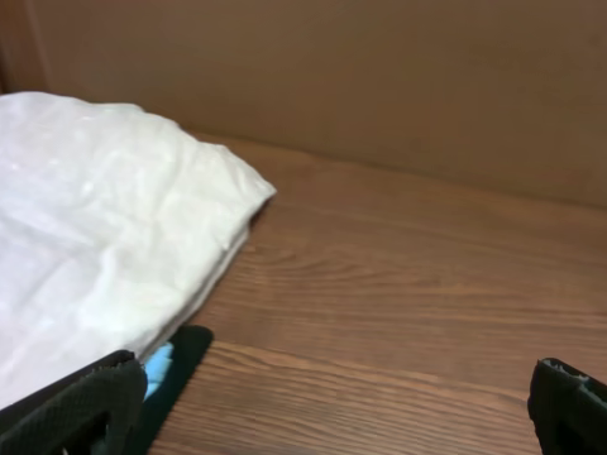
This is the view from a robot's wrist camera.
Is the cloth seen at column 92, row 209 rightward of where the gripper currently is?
nope
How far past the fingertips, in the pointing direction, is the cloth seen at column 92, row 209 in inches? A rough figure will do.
about 9 inches
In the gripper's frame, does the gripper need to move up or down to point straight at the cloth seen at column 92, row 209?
down
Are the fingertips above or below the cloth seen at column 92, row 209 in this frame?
below
